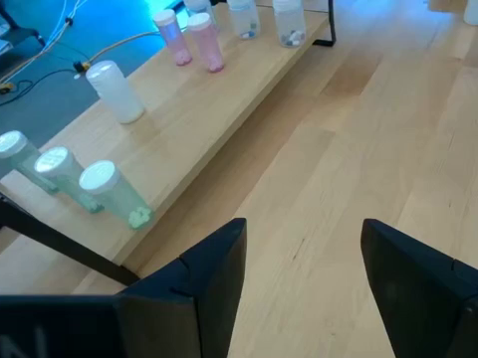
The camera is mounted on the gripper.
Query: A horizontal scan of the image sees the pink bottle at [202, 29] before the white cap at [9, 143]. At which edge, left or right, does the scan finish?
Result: Left.
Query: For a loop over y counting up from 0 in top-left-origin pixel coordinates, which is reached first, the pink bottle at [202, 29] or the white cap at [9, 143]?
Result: The pink bottle.
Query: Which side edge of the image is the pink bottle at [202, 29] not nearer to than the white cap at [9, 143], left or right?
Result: Left.
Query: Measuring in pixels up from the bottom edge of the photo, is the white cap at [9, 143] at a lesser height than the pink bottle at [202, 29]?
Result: Yes.
